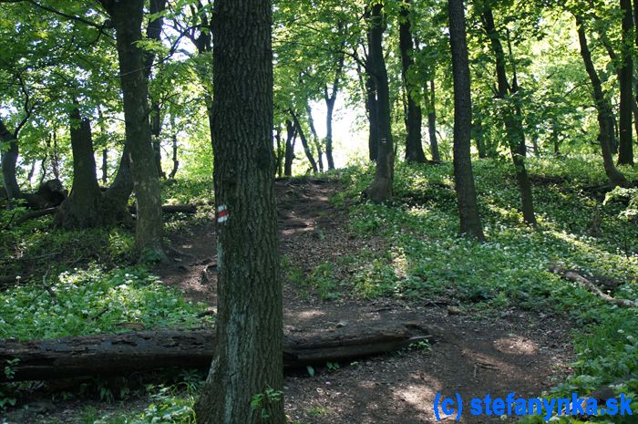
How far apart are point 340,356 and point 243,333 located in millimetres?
2757

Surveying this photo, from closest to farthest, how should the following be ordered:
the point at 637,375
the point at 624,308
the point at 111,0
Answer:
the point at 637,375 < the point at 624,308 < the point at 111,0

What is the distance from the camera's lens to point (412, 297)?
9.28 m

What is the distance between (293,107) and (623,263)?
51.1 feet

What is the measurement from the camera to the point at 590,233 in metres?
14.6

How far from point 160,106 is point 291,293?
1099 centimetres

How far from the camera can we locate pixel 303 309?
9.60m

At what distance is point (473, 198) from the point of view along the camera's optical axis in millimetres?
13094

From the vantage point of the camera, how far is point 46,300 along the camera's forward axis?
27.0 ft

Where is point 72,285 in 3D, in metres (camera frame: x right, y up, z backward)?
(-4.85, -1.45, -9.58)

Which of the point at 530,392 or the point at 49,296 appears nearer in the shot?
the point at 530,392

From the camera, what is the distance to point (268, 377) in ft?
14.6

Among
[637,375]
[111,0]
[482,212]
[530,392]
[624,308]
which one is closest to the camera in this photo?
[637,375]

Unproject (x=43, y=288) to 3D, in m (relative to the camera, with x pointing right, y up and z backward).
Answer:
(-4.81, -1.34, -8.50)

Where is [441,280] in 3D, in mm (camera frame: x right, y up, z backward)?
(2441, -1361, -9703)

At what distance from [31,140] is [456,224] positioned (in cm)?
1377

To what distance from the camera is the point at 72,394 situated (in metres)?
5.55

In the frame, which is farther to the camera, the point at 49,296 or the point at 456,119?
the point at 456,119

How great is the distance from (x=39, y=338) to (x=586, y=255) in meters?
11.0

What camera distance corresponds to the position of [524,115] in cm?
1261

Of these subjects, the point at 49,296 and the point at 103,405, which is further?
the point at 49,296

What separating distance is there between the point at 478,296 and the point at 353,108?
84.1 ft

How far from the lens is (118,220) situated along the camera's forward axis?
49.0 feet
